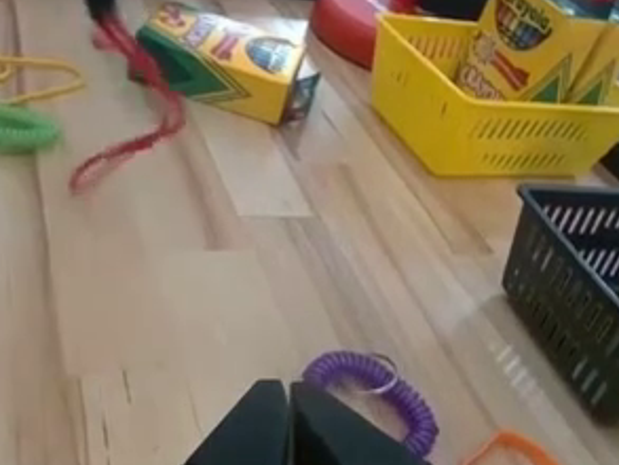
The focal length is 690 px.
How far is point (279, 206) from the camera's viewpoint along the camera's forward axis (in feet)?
1.17

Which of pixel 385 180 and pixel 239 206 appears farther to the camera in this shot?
pixel 385 180

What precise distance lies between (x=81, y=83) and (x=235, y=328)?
0.20 m

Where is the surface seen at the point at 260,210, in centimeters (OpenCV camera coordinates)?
(-2.6, -1.1, 34.9)

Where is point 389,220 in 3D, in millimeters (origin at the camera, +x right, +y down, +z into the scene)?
(42, -5, 375)

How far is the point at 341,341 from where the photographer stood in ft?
0.95

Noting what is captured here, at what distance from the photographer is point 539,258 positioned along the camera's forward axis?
31.8 cm

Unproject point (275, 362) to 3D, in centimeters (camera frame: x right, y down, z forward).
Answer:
(-1.4, 5.2, 26.8)

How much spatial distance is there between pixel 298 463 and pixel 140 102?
344 millimetres

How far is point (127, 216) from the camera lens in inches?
12.30

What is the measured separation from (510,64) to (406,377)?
0.24 m

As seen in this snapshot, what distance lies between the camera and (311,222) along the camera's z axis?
13.85 inches

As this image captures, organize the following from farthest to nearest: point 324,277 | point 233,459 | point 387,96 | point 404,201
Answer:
point 387,96 > point 404,201 > point 324,277 > point 233,459

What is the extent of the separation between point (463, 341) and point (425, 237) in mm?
74

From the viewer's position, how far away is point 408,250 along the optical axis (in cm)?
35.9

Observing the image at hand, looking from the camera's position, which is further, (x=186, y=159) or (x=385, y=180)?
(x=385, y=180)

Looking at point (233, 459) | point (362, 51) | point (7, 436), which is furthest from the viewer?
point (362, 51)

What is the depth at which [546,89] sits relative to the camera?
0.43 m

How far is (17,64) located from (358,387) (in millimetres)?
277

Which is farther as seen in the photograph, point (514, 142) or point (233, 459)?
point (514, 142)

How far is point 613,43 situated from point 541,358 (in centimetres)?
21.2

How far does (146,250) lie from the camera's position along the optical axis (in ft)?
0.98

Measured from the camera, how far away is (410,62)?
1.390ft
